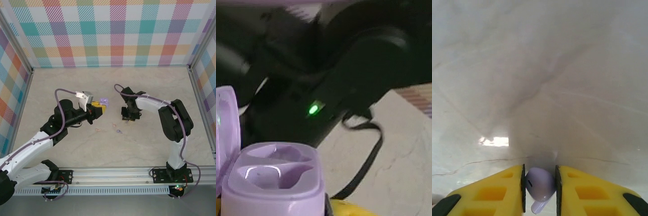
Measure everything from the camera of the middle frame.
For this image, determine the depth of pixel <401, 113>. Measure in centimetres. 67.4 cm
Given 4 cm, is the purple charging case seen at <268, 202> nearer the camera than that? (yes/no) No
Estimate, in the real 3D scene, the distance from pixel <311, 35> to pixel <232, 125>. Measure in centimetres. 16.2 cm
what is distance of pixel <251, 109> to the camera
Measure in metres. 0.263 m
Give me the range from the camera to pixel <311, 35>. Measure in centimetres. 25.1 cm
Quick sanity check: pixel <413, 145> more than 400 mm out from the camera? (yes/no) Yes
